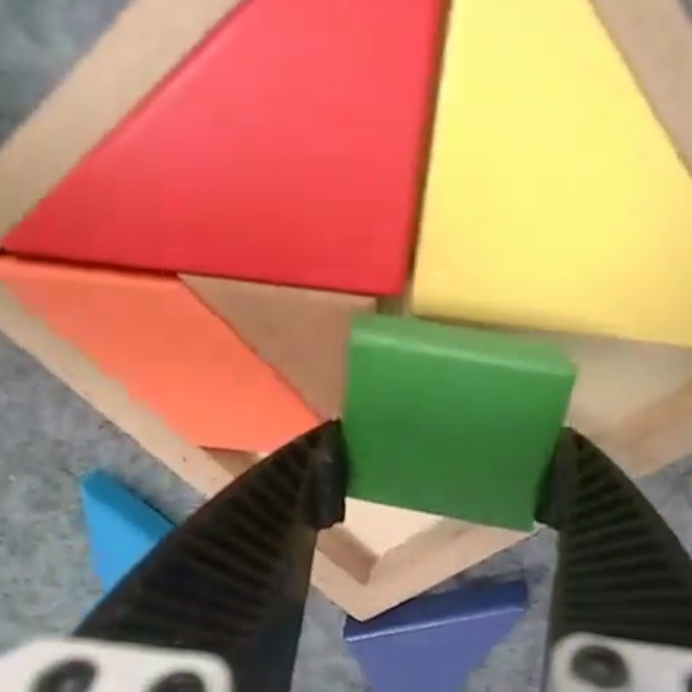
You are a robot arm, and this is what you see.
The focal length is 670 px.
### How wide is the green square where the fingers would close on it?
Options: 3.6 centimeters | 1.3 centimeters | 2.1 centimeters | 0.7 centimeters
3.6 centimeters

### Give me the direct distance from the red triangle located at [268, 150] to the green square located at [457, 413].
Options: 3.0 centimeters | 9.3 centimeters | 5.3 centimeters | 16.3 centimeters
5.3 centimeters

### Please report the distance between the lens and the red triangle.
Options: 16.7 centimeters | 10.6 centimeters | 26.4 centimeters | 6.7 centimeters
10.6 centimeters

